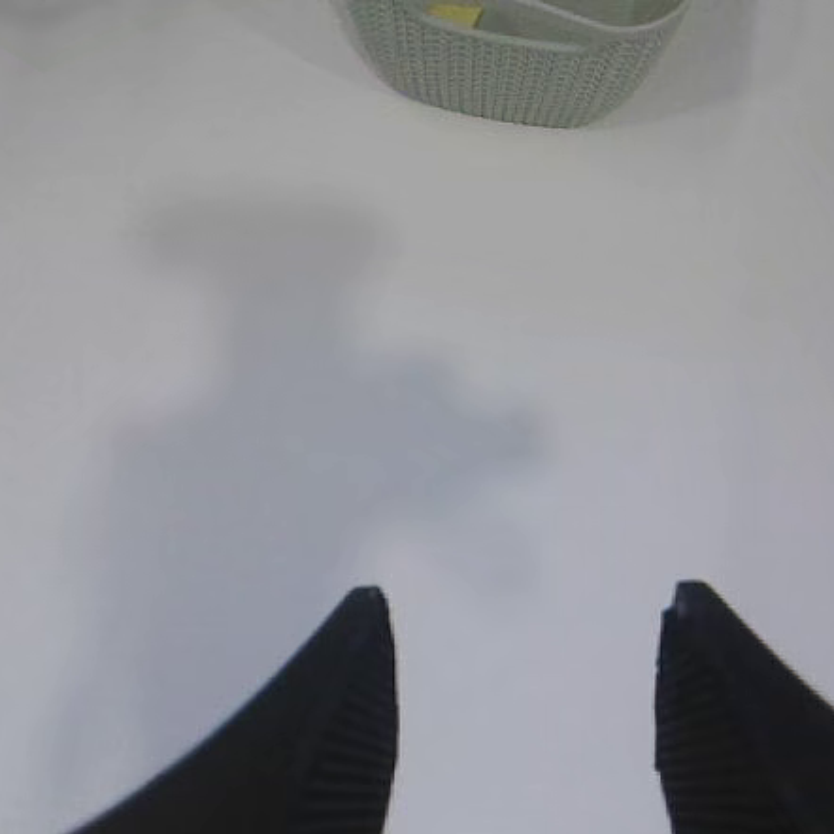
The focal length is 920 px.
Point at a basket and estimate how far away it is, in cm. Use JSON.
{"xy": [555, 65], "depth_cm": 38.2}
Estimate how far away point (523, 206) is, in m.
0.436
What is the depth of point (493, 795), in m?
0.367
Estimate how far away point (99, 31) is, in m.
0.435
